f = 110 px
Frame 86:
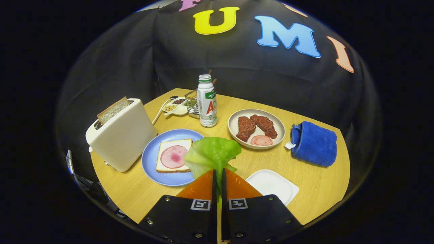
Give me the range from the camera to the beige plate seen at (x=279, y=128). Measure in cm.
Roughly 35.7 centimeters
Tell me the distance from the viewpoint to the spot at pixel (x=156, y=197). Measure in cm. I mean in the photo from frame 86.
Roughly 19.1 centimeters
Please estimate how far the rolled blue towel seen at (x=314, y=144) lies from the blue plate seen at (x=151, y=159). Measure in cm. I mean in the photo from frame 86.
Roughly 49.7 centimeters
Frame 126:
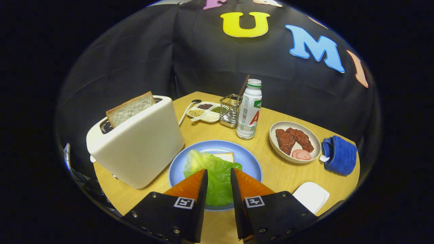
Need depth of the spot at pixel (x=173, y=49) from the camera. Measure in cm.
Roughly 67.6 centimeters
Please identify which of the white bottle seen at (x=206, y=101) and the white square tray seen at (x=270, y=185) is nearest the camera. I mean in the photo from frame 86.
The white square tray
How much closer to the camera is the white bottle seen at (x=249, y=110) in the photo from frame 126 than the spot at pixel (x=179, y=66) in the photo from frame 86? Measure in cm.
37.5 centimeters
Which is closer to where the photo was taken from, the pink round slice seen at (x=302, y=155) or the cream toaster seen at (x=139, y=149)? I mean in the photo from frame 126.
The cream toaster
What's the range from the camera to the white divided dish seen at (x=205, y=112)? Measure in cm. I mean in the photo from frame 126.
Roughly 48.6 centimeters
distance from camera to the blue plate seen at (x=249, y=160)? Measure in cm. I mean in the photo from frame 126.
Roughly 25.9 centimeters
